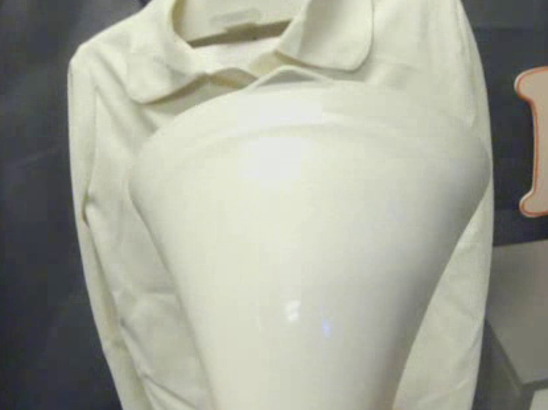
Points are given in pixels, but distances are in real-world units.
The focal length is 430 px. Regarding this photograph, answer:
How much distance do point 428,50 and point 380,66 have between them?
1.59 inches

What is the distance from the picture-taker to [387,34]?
10.84 inches

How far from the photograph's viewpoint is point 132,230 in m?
0.327

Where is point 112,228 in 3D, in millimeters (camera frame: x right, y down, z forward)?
(-132, 21, 331)

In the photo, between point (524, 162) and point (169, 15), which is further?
point (524, 162)

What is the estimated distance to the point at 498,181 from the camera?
572 mm

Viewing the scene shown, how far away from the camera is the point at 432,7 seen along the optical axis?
27.2 cm

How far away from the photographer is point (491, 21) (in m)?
0.499

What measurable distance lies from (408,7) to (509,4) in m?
0.361

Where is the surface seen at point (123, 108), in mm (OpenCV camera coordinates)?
(-118, -86, 310)

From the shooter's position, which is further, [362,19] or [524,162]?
[524,162]

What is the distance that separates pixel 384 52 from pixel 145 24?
191 millimetres

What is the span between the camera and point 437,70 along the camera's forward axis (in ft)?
0.894

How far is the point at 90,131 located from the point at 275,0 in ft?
0.619

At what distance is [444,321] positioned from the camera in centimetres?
30.0

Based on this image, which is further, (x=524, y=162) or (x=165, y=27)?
(x=524, y=162)

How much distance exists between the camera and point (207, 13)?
30.8cm
